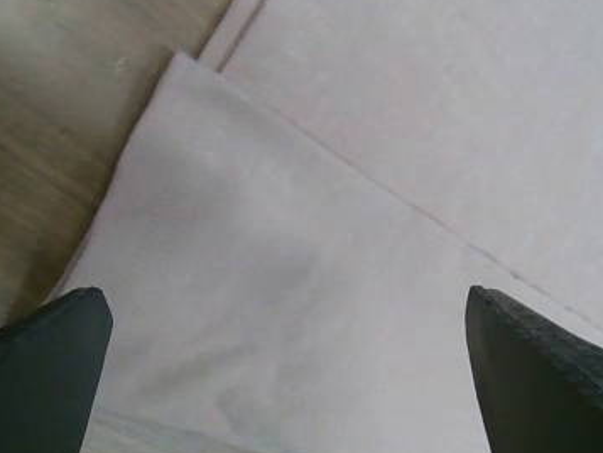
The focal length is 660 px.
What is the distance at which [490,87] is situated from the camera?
238 mm

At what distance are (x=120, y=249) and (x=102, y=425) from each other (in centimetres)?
5.4

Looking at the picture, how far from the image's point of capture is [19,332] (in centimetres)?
11.4

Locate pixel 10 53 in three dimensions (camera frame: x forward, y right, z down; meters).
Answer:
(0.164, -0.072, -0.043)

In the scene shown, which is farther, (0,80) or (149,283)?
(149,283)

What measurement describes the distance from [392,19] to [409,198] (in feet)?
0.200

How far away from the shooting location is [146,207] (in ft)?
0.616

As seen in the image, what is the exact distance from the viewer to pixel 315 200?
0.702 ft

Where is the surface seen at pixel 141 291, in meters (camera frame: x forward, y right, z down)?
(0.193, -0.047, 0.019)

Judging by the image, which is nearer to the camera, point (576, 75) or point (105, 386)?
point (105, 386)

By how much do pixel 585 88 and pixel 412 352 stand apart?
126 mm

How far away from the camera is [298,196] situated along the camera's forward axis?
0.692ft

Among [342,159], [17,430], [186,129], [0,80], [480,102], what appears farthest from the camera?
[480,102]

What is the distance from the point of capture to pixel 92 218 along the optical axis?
0.600 feet

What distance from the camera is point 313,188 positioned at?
0.697 feet

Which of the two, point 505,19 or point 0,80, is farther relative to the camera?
point 505,19

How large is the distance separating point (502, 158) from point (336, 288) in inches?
3.25

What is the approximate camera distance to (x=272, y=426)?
0.744 ft

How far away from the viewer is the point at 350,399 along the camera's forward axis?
0.788 ft

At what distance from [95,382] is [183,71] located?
0.287 feet

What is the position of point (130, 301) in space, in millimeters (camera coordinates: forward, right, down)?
(192, -49, 22)

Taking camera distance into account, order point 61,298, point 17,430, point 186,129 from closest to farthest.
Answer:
point 17,430, point 61,298, point 186,129

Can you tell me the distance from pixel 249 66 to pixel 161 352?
89mm
